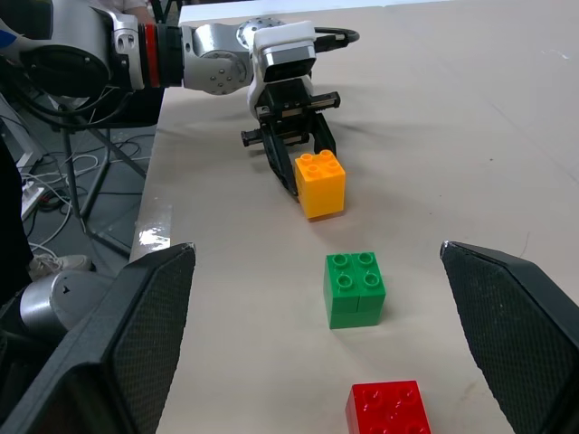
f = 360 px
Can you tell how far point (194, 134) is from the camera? Approximately 0.397 meters.
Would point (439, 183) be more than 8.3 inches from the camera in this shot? Yes.
